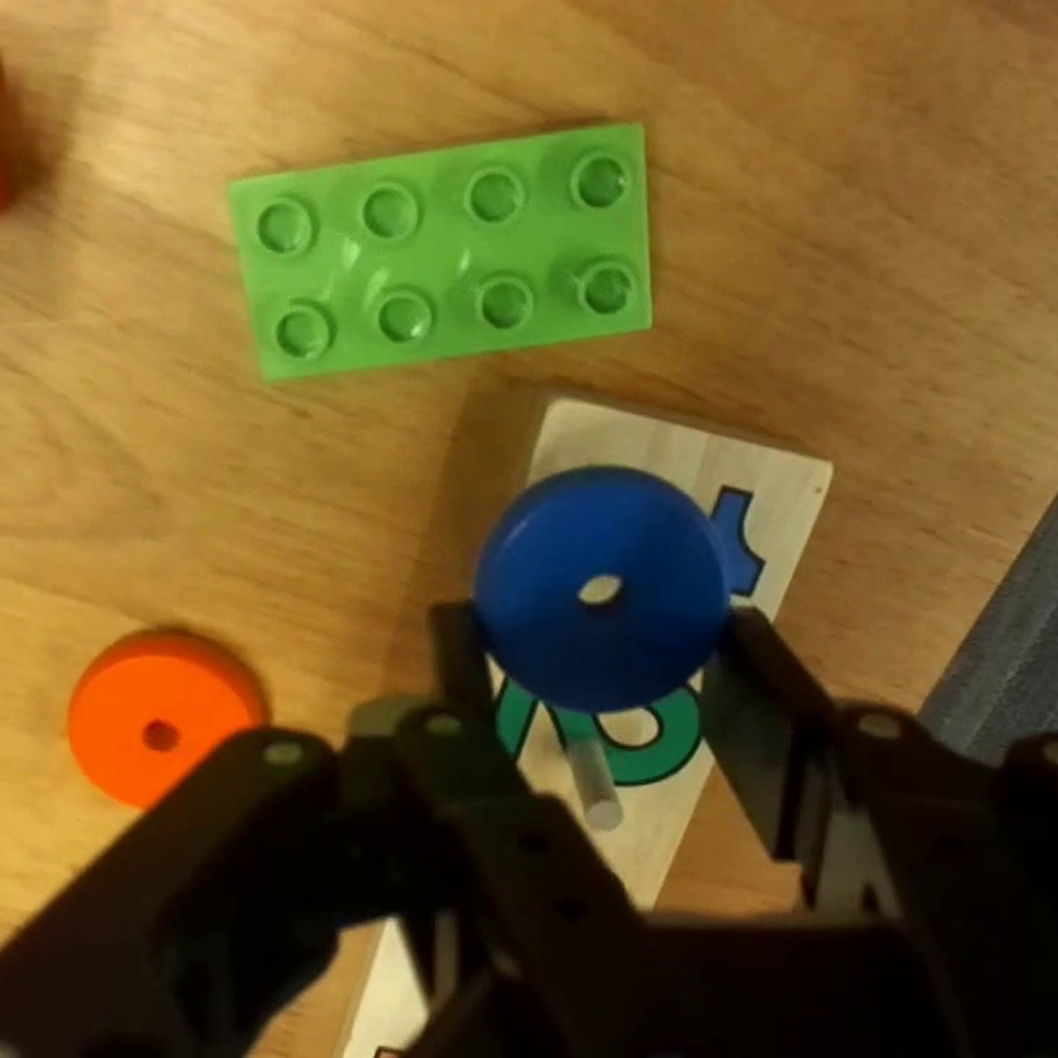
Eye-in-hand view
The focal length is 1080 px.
### If the board at pixel x=761, y=487 were pushed sideways toward the image's nearest edge, would it go right or left?
right

### If each half of the frame held a separate inventory, which half's inventory, left or right, would be missing the board at pixel x=761, y=487?
left

